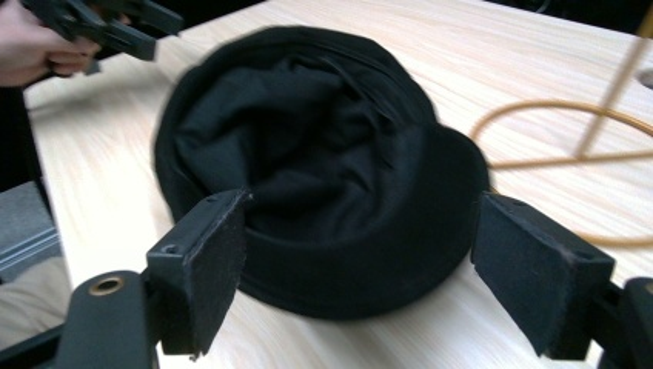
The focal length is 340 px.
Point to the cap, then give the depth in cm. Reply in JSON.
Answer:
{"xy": [308, 131], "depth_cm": 24.8}

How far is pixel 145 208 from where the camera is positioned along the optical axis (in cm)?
27.9

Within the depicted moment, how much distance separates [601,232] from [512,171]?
0.231 ft

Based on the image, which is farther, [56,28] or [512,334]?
[56,28]

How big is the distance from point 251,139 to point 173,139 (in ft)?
0.166

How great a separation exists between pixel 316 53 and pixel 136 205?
0.656 feet

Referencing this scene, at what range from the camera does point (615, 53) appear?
365 mm

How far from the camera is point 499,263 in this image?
87 mm

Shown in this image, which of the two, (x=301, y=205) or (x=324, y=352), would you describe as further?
(x=301, y=205)

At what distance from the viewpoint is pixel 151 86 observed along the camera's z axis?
42.0 centimetres

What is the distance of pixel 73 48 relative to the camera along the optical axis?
328 mm

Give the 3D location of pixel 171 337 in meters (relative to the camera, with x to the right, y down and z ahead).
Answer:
(-0.031, 0.031, 0.067)

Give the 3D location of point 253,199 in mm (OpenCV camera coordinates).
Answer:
(-42, 9, 193)

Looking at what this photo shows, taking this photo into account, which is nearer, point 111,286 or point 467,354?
point 111,286

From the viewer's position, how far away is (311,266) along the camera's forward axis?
175mm

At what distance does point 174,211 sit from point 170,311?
15.4cm

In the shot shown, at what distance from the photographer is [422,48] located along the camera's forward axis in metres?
0.416

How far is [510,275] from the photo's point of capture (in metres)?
0.083
